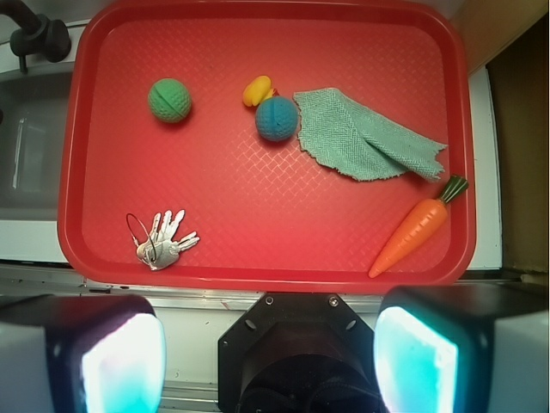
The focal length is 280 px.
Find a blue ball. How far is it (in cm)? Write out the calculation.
Location: (278, 112)
Endpoints: (276, 96), (276, 141)
Size in pixels = 141 − 96 = 45 px
True size ≈ 4.1 cm
Distance = focal length × true size / size in pixels = 280 × 4.1 / 45 = 25.5 cm
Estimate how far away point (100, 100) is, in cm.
30.3
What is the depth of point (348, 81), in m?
0.297
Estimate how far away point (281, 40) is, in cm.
30.3
